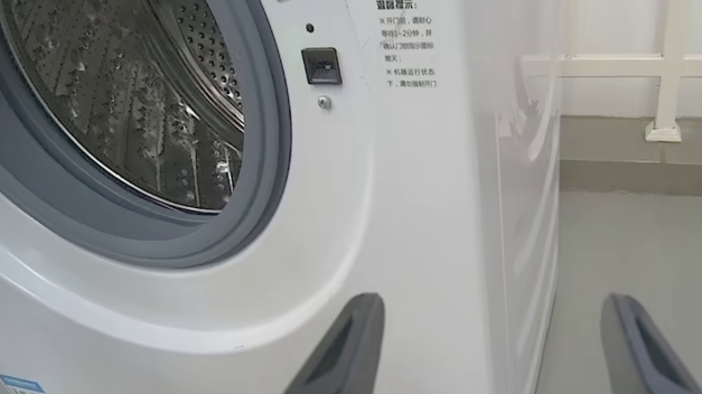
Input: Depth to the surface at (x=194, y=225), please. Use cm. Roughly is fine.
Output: 49
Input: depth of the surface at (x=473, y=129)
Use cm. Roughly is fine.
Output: 30
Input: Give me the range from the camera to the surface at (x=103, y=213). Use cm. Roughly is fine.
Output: 53
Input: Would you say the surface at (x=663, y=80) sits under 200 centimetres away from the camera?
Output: yep
